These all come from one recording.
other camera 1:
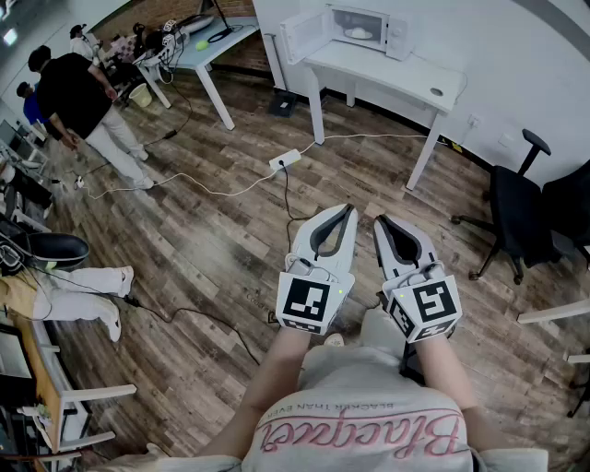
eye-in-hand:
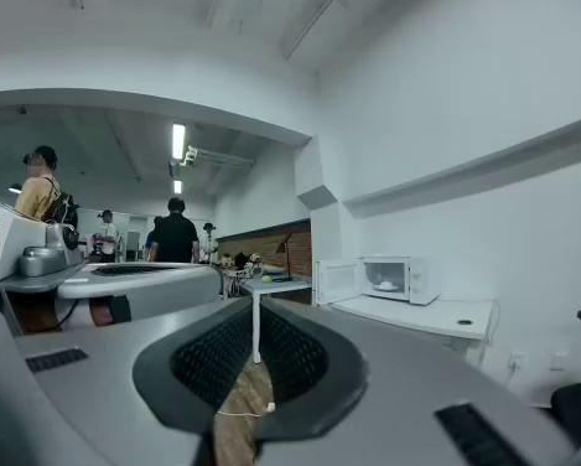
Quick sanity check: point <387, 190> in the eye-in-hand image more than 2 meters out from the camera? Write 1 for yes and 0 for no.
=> 0
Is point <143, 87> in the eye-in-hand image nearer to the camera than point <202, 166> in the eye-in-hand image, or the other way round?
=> Point <143, 87> in the eye-in-hand image is closest.
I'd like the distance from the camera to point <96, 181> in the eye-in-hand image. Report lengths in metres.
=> Estimated at 3.95 meters.
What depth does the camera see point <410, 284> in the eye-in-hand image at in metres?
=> It's about 0.96 meters away.
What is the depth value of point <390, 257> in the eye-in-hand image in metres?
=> I'd say 1.09 meters.
